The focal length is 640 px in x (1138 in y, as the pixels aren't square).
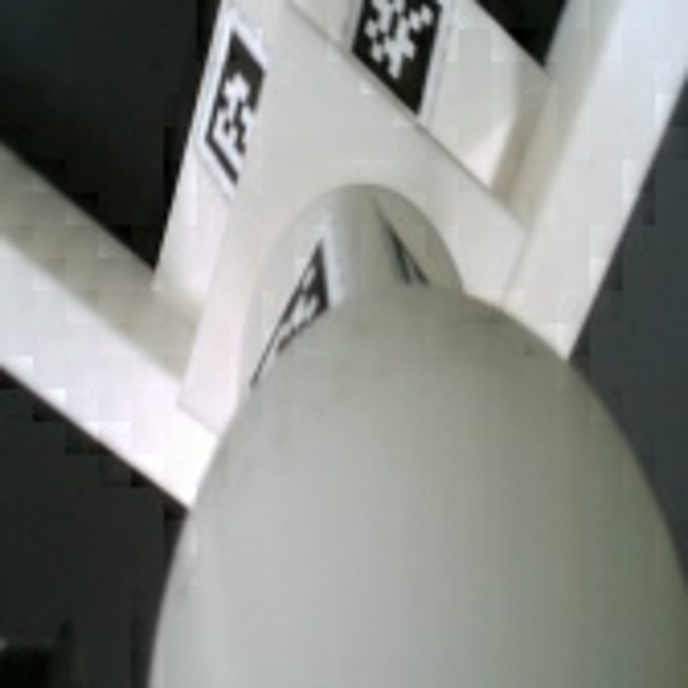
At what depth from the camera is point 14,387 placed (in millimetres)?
212

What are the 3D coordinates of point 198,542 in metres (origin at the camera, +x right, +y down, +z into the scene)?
(-0.016, 0.012, 0.071)

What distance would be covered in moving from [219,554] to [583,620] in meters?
0.04

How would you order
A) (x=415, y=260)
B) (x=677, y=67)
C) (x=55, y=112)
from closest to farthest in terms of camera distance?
1. (x=415, y=260)
2. (x=677, y=67)
3. (x=55, y=112)

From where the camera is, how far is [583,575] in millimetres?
63

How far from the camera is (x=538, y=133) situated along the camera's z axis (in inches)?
7.43

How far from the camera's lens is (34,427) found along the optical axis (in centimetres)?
21.6

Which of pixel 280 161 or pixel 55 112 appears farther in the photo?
pixel 55 112

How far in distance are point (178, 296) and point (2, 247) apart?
1.99 inches

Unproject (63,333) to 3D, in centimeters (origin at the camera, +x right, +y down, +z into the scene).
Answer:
(-7.6, -0.2, 17.5)

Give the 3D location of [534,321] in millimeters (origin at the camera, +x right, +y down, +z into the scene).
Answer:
(53, -4, 181)

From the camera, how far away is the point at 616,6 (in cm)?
16.5

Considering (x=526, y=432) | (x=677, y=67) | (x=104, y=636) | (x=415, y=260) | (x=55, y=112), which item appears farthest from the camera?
(x=104, y=636)

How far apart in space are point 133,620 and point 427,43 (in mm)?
154

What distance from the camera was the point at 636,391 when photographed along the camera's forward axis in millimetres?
220

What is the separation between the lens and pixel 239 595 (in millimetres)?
64

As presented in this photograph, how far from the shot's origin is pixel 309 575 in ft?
0.20

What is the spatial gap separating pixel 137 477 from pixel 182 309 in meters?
0.04

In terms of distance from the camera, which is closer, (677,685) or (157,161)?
(677,685)

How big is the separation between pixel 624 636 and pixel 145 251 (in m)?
0.17

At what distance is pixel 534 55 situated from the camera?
194 millimetres
